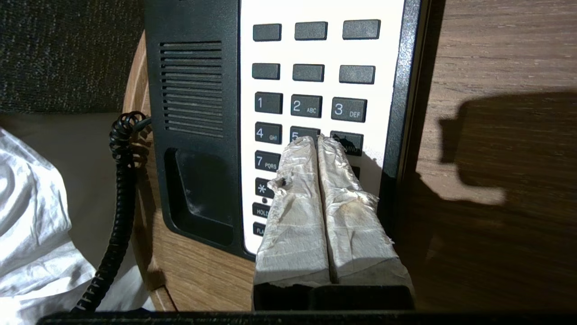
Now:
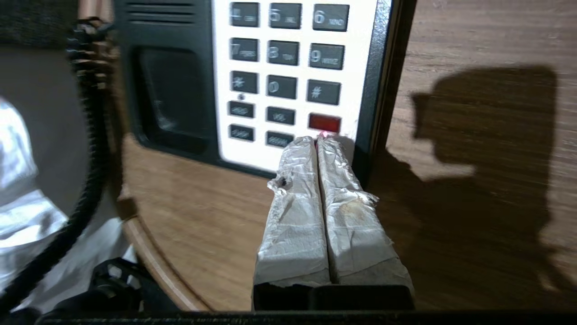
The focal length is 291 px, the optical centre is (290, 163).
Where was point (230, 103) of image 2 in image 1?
[254, 203]
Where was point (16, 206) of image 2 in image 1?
[50, 258]
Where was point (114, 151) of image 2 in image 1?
[145, 224]
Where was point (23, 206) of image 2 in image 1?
[56, 259]
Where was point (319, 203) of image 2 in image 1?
on the gripper
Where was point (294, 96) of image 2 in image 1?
hidden
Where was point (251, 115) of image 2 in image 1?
hidden
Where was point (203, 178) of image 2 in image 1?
[227, 256]
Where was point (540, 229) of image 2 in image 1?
out of view
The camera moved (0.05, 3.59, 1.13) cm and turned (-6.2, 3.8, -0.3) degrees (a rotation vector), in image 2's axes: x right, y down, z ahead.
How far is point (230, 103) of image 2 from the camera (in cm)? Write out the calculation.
Same point in image 1: (254, 203)
Lens distortion: small
Corrected for the turn = (254, 203) rotated by (6.2, -3.8, 0.3) degrees = (234, 171)
Disparity in y = 171 - 103 = 68 px
Pixels from centre = 171 - 163 = 8 px
Depth = (focal length * move down - pixels from centre * move ahead) / disparity = (291 * 3.59 - 8 * 1.13) / 68 = (1044.69 - 9.04) / 68 = 1035.65 / 68 = 15.2 cm
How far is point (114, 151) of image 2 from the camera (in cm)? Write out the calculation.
Same point in image 1: (145, 224)
Lens distortion: small
Corrected for the turn = (145, 224) rotated by (6.2, -3.8, 0.3) degrees = (123, 192)
Disparity in y = 192 - 151 = 41 px
Pixels from centre = 192 - 163 = 29 px
Depth = (focal length * move down - pixels from centre * move ahead) / disparity = (291 * 3.59 - 29 * 1.13) / 41 = (1044.69 - 32.77) / 41 = 1011.92 / 41 = 24.7 cm
